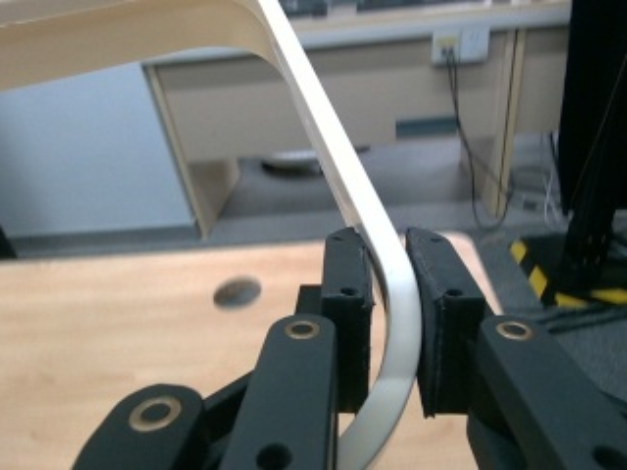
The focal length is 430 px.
**Question:** In terms of depth, which comes first from the camera: the surface at [132, 265] or the surface at [616, 349]?
Options: the surface at [616, 349] | the surface at [132, 265]
**Answer:** the surface at [132, 265]

**Question:** Say whether the surface at [616, 249] is located less than 700 millimeters from the camera that shot this.
Options: Yes | No
**Answer:** No

**Question:** How far away from the viewer does the surface at [575, 318] sit?
Options: 1947 millimeters | 3468 millimeters | 1094 millimeters
**Answer:** 1094 millimeters

**Question:** Distance from the surface at [616, 349] to the surface at [224, 163]?
Options: 1625 millimeters | 2382 millimeters | 1108 millimeters
**Answer:** 1625 millimeters

**Question:** Looking at this photo, what's the depth of the surface at [179, 349]?
Options: 130 millimeters | 383 millimeters | 223 millimeters
**Answer:** 383 millimeters

**Question:** how far the surface at [575, 318] from the surface at [616, 249]
Options: 1454 millimeters | 703 millimeters | 340 millimeters
**Answer:** 340 millimeters

**Question:** the camera and the surface at [594, 324] more than 500 millimeters apart?
Options: No | Yes
**Answer:** Yes

